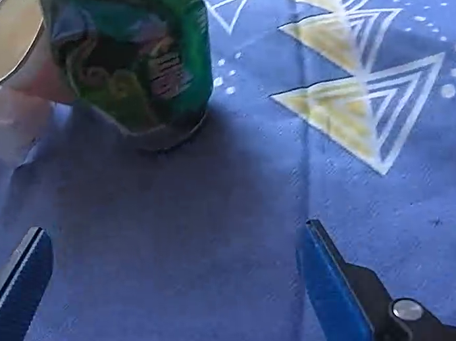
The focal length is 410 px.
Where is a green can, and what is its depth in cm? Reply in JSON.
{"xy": [126, 23], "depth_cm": 18.8}
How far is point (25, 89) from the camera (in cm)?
23.8
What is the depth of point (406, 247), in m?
0.135
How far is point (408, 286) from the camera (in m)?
0.126
